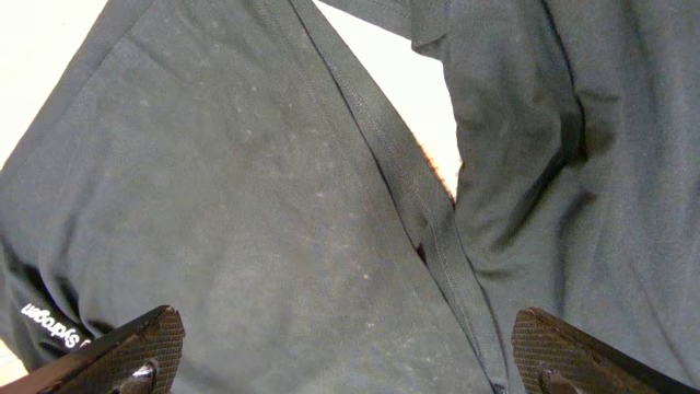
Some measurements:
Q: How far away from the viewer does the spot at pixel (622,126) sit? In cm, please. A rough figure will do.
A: 18 cm
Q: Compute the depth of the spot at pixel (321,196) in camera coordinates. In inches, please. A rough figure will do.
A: 10 in
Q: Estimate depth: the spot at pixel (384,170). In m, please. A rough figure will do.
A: 0.24 m
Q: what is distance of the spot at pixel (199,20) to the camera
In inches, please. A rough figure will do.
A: 9 in
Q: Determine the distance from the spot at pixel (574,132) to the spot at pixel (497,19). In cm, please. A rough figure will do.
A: 8 cm
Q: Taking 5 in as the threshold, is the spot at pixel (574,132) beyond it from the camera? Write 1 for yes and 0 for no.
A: 1
